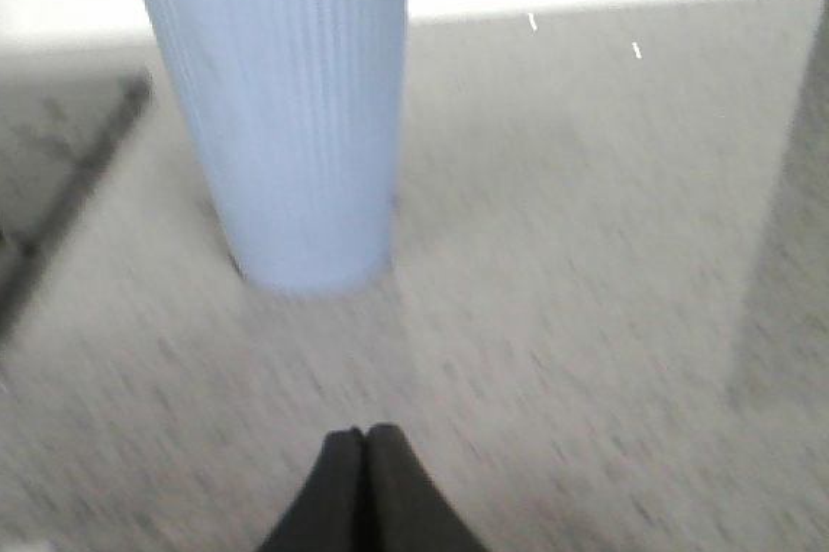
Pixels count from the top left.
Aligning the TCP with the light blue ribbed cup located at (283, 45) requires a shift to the left.
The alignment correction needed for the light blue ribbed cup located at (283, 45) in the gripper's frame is 0.022 meters left and 0.065 meters up.
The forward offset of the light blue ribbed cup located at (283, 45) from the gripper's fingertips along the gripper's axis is 0.095 meters.
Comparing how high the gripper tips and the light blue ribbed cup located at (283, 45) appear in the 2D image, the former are lower.
